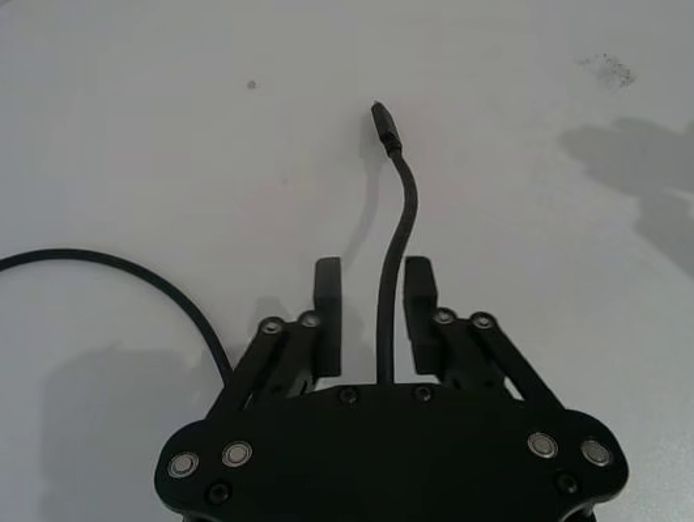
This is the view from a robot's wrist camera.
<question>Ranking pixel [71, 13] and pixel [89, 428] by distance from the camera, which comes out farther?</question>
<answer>pixel [71, 13]</answer>
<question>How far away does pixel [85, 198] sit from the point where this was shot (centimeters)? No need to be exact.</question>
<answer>28 centimeters</answer>
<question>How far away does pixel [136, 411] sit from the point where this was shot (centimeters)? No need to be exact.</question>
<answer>24 centimeters</answer>
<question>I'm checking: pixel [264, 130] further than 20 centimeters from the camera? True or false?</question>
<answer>true</answer>
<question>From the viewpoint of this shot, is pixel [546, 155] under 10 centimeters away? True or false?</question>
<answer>false</answer>
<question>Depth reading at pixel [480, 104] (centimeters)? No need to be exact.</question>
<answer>30 centimeters</answer>
